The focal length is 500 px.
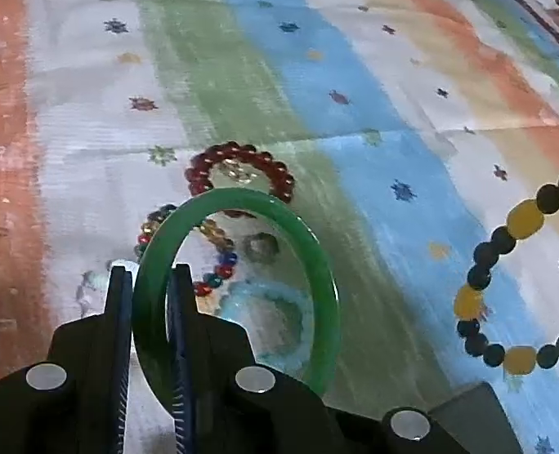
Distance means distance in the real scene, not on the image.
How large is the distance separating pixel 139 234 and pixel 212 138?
11.1 cm

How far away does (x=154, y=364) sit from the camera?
0.357ft

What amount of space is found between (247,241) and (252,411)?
25.0cm

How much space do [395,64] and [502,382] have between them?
0.361m

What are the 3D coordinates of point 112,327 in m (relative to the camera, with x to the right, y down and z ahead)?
(-0.031, 0.020, 0.092)

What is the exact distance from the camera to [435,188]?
42.5cm

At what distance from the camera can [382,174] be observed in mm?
413

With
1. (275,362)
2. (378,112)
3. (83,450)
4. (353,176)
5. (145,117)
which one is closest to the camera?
(83,450)

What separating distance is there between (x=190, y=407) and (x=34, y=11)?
0.455 m

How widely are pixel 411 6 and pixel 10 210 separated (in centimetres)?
62.7

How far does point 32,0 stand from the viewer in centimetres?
41.6

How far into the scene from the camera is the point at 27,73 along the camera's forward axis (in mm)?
352

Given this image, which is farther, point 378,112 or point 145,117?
point 378,112

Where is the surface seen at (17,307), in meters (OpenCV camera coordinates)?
(-0.137, 0.047, 0.240)

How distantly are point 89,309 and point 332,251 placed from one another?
166 millimetres

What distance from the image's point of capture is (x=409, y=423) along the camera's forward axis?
3.02 inches

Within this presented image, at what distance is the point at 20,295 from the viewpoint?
0.245m

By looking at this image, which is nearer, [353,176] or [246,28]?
[353,176]

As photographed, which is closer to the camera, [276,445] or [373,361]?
[276,445]

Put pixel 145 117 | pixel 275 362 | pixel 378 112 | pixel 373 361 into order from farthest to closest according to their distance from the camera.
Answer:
pixel 378 112 → pixel 145 117 → pixel 373 361 → pixel 275 362

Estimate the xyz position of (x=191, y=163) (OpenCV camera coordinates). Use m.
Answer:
(-0.062, -0.045, 0.352)

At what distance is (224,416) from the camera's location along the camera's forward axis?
0.077 m

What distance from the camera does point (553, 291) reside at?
15.46 inches
